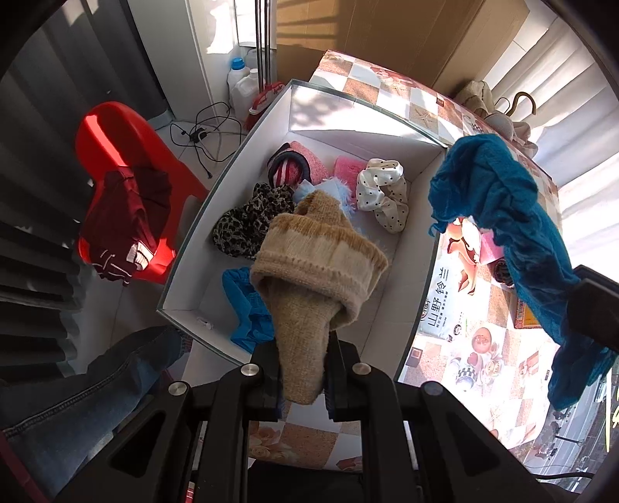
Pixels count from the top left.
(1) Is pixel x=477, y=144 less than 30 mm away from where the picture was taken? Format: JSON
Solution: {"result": false}
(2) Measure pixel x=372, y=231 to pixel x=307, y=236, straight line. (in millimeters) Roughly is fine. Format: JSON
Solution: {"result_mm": 230}
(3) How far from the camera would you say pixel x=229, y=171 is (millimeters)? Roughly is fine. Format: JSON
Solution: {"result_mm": 192}
